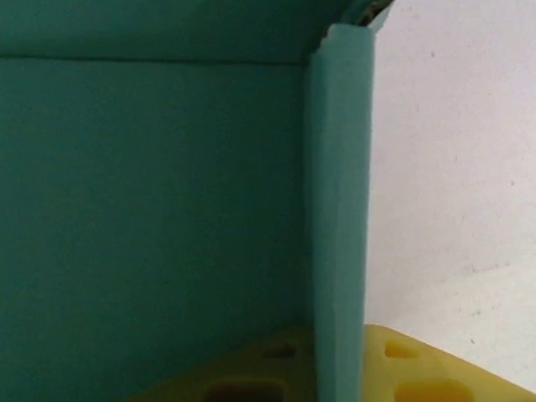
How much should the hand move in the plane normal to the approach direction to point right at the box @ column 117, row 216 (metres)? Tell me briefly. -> It's 0.041 m to the left and 0.025 m up.
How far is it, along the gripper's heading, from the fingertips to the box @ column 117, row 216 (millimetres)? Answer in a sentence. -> The approach depth from the fingertips to the box @ column 117, row 216 is about 9 mm.
